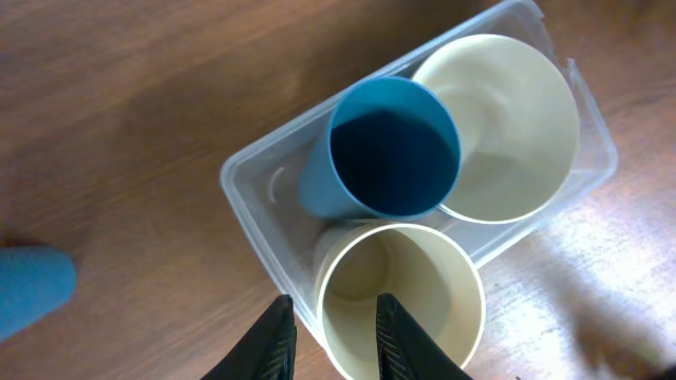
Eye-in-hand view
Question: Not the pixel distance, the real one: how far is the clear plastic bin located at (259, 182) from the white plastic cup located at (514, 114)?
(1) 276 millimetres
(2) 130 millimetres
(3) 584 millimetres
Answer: 1

